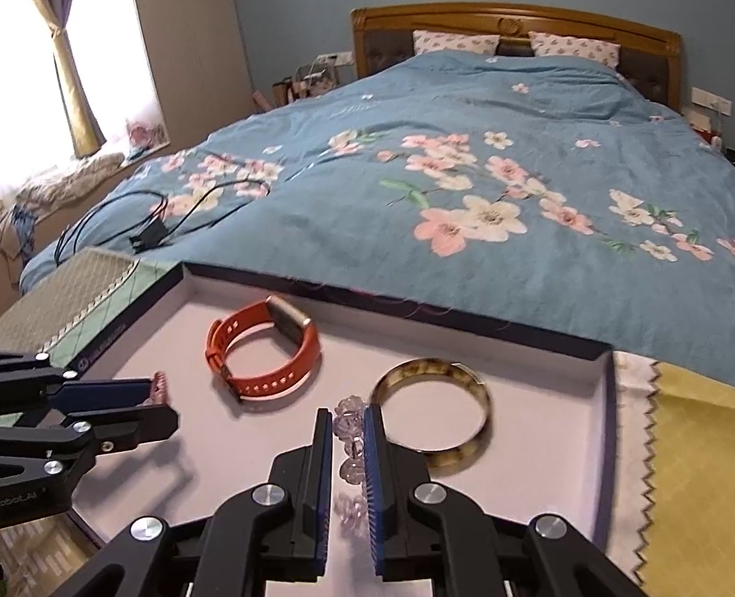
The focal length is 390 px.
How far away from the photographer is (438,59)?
1582 mm

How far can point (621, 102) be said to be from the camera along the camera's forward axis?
116.3cm

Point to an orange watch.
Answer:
[266, 358]

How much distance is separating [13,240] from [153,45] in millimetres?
1389

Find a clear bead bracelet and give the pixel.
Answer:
[351,457]

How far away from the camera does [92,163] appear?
172.0 cm

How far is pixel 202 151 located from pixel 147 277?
84.6cm

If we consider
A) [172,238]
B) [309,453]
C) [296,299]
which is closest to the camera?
[309,453]

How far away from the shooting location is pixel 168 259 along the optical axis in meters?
0.508

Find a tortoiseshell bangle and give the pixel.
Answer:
(433, 412)

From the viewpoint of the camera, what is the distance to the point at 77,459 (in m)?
0.107

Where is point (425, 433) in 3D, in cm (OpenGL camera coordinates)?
(2.9, -6.5, -18.0)

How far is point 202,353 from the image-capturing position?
24.0cm

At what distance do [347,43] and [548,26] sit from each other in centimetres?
121.1

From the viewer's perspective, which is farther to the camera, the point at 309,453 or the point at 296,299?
the point at 296,299

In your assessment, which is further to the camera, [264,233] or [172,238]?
[172,238]

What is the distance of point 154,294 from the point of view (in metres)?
0.261

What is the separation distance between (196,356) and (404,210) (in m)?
0.313

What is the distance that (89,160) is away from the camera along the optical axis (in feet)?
5.821

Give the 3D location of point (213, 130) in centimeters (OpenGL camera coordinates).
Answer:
(-103.7, 117.4, -237.5)
